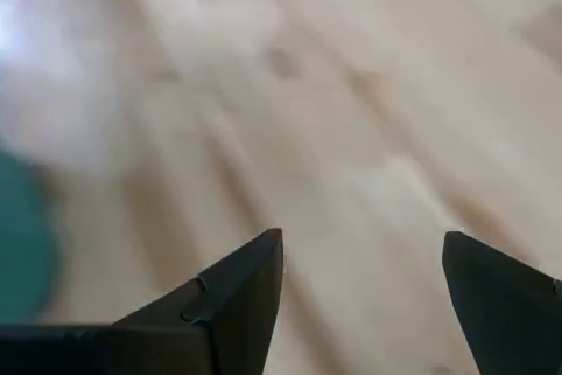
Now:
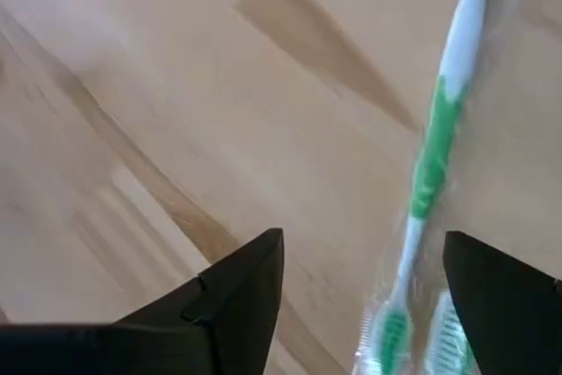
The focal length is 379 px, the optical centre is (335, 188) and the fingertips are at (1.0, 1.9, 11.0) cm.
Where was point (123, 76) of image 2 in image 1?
[403, 79]
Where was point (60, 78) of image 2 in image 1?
[347, 77]
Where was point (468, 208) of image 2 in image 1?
out of view
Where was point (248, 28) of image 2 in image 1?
[528, 50]
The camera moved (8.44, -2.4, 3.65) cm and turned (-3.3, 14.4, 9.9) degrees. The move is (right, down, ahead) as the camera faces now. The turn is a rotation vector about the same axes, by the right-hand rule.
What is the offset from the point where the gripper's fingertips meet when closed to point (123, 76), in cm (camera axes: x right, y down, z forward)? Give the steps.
Match in image 1: (403, 79)
Lens distortion: small
Without the rotation = (403, 79) rotated by (3.3, -14.4, -9.9) degrees = (286, 54)
Disparity in x = 286 - 123 = 163 px
Pixels from centre = 286 - 335 = -49 px
Depth = (focal length * move right - pixels from centre * move ahead) / disparity = (379 * 8.44 - (-49) * 3.65) / 163 = (3198.76 - (-178.85)) / 163 = 3377.61 / 163 = 20.7 cm
Right of the camera ~ -11.8 cm
Down from the camera ~ -6.2 cm
Offset = (right, down, depth) - fingertips = (-11.8, -6.2, 20.7) - (1.0, 1.9, 11.0) = (-12.8, -8.1, 9.7) cm
Between the fingers? no
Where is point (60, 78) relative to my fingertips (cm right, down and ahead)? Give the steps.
Match in image 1: (347, 77)
Lens distortion: small
Without the rotation = (347, 77) rotated by (3.3, -14.4, -9.9) degrees = (228, 57)
Disparity in x = 228 - 60 = 168 px
Pixels from centre = 228 - 335 = -107 px
Depth = (focal length * move right - pixels from centre * move ahead) / disparity = (379 * 8.44 - (-107) * 3.65) / 168 = (3198.76 - (-390.55)) / 168 = 3589.31 / 168 = 21.4 cm
Right of the camera ~ -15.8 cm
Down from the camera ~ -6.2 cm
Offset = (right, down, depth) - fingertips = (-15.8, -6.2, 21.4) - (1.0, 1.9, 11.0) = (-16.8, -8.1, 10.4) cm
Between the fingers? no
